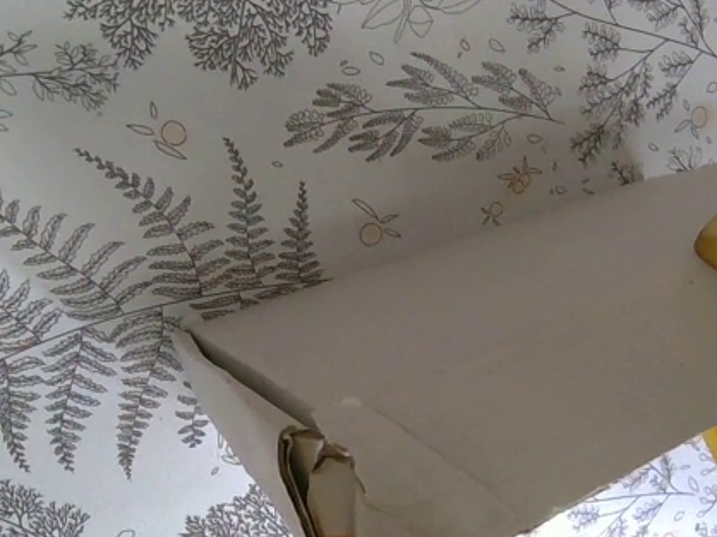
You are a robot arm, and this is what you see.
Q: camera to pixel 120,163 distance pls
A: 19.9 centimetres
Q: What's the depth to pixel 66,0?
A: 18.9 centimetres
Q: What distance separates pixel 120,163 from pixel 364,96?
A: 8.2 centimetres
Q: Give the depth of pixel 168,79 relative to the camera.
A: 20.2 centimetres
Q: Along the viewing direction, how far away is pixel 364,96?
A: 22.8 centimetres
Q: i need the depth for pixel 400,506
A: 8.6 centimetres
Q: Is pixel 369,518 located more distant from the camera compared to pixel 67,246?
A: no
